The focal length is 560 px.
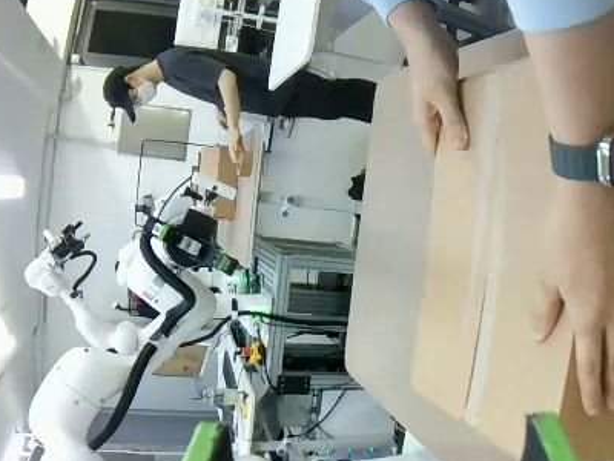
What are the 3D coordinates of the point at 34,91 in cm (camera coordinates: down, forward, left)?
(-117.3, 416.1, 228.0)

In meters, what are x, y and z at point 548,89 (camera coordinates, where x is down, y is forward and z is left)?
(-0.097, 0.342, -0.161)

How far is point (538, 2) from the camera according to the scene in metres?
0.315

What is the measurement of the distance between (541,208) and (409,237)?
457mm

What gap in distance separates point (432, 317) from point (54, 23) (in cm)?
515.8

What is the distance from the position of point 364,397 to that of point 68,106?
419.9cm

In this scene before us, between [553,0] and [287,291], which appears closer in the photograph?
[553,0]

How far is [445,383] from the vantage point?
0.542 meters

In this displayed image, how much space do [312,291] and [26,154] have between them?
3.038 meters

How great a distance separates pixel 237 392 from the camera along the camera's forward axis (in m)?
2.266

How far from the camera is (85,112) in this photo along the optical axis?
16.586ft

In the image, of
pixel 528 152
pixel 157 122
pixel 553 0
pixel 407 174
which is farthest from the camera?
pixel 157 122

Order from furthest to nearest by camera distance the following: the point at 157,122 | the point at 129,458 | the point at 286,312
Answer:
the point at 157,122 → the point at 129,458 → the point at 286,312

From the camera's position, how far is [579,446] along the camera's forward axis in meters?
0.389

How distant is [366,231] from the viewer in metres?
1.061

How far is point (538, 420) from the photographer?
121mm

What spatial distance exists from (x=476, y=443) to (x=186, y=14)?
4601 millimetres

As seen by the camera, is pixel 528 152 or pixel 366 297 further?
pixel 366 297

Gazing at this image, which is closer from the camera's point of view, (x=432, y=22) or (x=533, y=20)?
(x=533, y=20)

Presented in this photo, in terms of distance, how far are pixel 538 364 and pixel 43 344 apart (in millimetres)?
5430

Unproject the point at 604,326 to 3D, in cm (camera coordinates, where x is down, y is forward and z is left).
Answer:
(6.9, 36.4, -21.9)

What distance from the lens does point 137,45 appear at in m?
5.430

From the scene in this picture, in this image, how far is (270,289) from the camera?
2344mm
